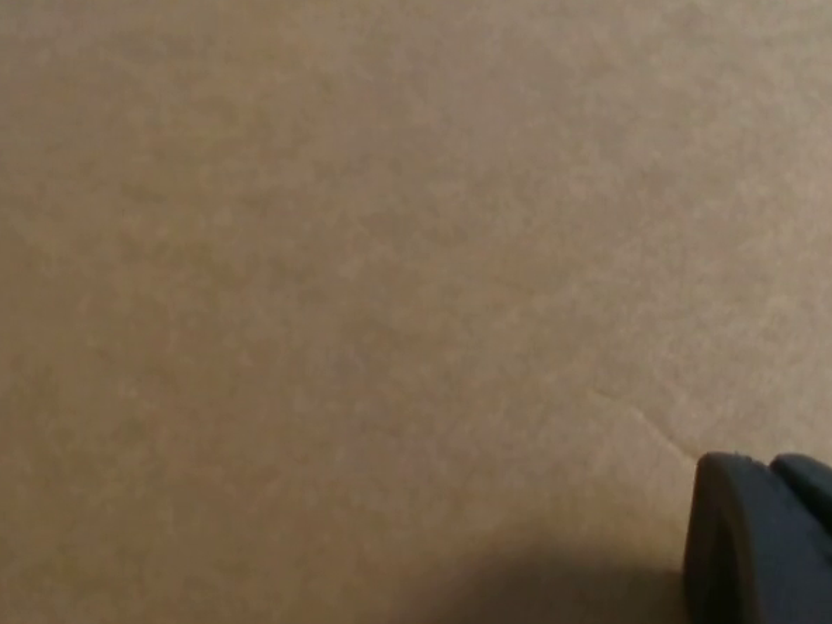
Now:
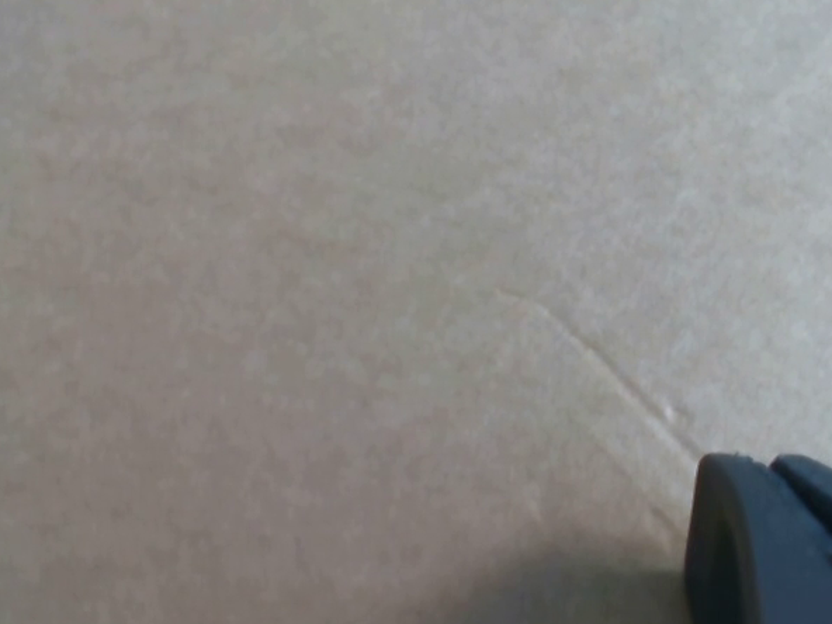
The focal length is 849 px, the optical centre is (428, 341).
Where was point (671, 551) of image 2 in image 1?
moved
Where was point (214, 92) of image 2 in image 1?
[299, 178]
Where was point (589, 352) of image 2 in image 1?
[688, 459]
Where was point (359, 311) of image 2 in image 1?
[449, 406]
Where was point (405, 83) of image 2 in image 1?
[489, 177]
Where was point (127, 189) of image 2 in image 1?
[212, 271]
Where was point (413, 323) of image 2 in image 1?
[505, 422]
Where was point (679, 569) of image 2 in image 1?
moved
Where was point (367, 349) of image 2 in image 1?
[458, 447]
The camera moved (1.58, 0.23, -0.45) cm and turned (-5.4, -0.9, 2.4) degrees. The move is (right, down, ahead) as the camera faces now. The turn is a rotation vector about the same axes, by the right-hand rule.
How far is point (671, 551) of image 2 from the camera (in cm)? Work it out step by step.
In image 1: it moved, so can't triangulate
Estimated depth ≈ 11.6 cm
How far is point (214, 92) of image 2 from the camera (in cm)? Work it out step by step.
In image 1: (299, 178)
Lens distortion: small
Corrected for the turn = (299, 178) rotated by (5.4, 0.9, -2.4) degrees = (301, 99)
Parallax in x = 301 - 214 = 87 px
Pixels from centre = 301 - 428 = -127 px
Depth = (focal length * move right - pixels from centre * move ahead) / parallax = (849 * 1.58 - (-127) * (-0.45)) / 87 = (1341.42 - 57.15) / 87 = 1284.27 / 87 = 14.8 cm
